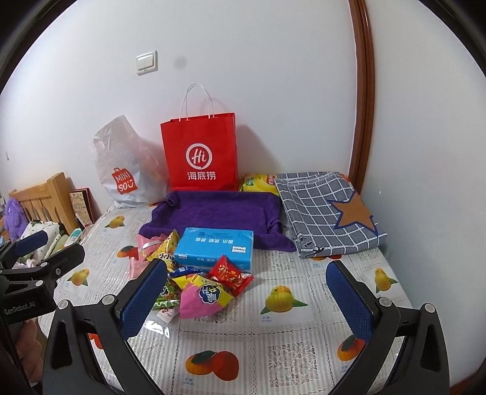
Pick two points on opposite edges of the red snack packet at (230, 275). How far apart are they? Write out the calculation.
Real size ≈ 7.0 cm
Opposite edges: (215, 264), (245, 287)
Size in pixels = sqrt((245 - 215)^2 + (287 - 264)^2) = 38 px
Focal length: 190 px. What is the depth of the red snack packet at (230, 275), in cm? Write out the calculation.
Depth = focal length * real size / size in pixels = 190 * 7.0 / 38 = 35.0 cm
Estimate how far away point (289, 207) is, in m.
0.485
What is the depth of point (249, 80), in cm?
53.0
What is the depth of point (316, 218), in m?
0.485
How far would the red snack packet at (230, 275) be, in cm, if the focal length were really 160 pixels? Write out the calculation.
Depth = focal length * real size / size in pixels = 160 * 7.0 / 38 = 29.5 cm
